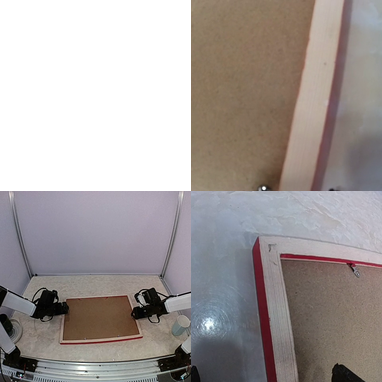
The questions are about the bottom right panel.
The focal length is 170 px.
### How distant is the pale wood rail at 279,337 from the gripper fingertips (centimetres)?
roughly 2.7 centimeters

